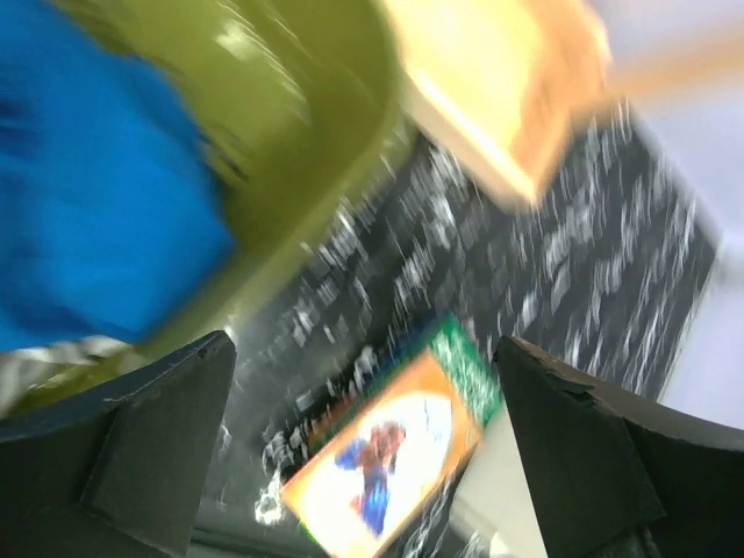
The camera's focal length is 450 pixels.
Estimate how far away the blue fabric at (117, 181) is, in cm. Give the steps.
Actual size ≈ 17.7 cm
Endpoints: (117, 56), (117, 337)
Apparent size = 337 − 56 = 281 px
Depth = focal length × actual size ÷ apparent size = 450 × 17.7 ÷ 281 = 28.3 cm
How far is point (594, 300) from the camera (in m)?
0.68
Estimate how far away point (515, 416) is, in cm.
13.2
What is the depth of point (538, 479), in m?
0.11
